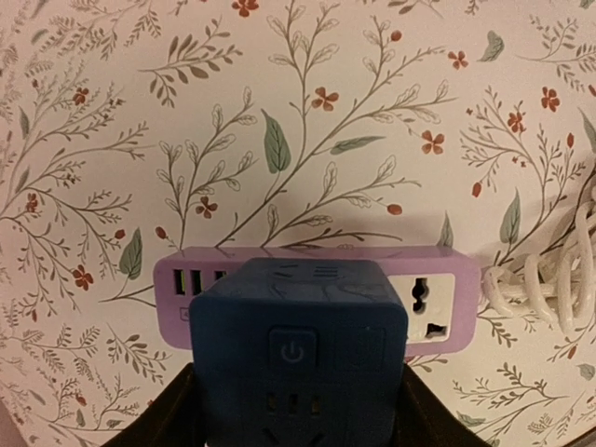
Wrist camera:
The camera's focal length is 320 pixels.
The floral table at (326, 140) and the blue adapter at (298, 318) sit about 0.109 meters from each other.
The purple power strip at (439, 313) is at a depth of 0.131 meters.
Of the floral table at (326, 140) and the blue adapter at (298, 318), the one sitting further away is the floral table.
The distance from the camera to point (222, 360) comes out to 0.080 meters.
Point (322, 344) and the purple power strip at (439, 313) sit about 0.081 meters from each other.
Of point (322, 344) and point (559, 263), the camera is closer to point (322, 344).
The distance from the camera to point (178, 158) is 0.171 meters.
